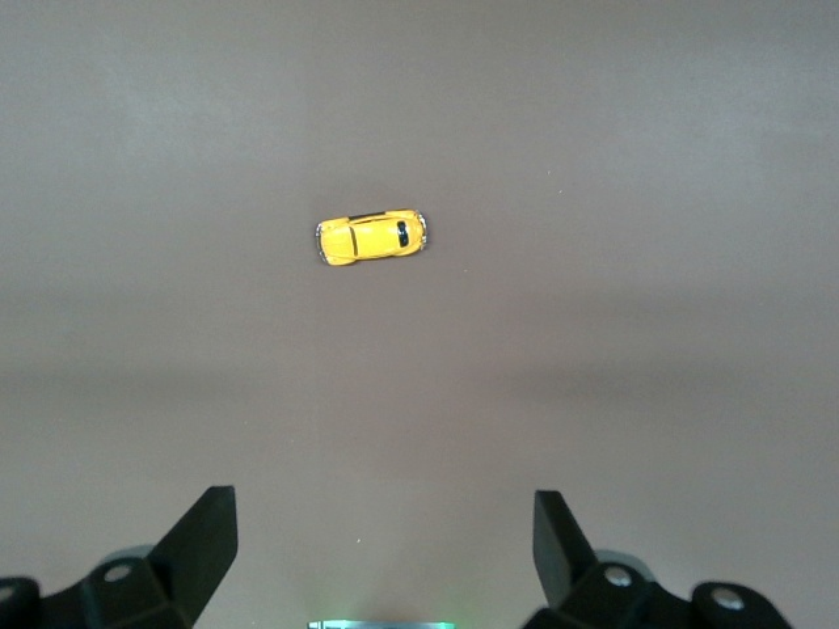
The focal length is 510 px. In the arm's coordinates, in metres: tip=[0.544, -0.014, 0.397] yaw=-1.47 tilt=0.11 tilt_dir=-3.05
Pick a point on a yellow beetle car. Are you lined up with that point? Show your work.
Yellow beetle car: pixel (395, 232)
Spot straight below the gripper: (409, 287)
Offset right in the picture ≈ -0.012 m
Offset up in the picture ≈ 0.062 m
Picture right, in the arm's axes = (cos(yaw), sin(yaw)) = (cos(-1.47), sin(-1.47)) = (0.101, -0.995)
Picture up, in the arm's axes = (-sin(yaw), cos(yaw)) = (0.995, 0.101)
Move = offset right × picture right + offset up × picture up = -0.012 × (0.101, -0.995) + 0.062 × (0.995, 0.101) = (0.060, 0.018) m
Target = tip + move = (0.544, -0.014) + (0.060, 0.018) = (0.604, 0.004) m
Distance to move = √(0.060² + 0.018²) = 0.063 m
Lined up (within 0.02 m)? 0.063 ≥ 0.02, so no
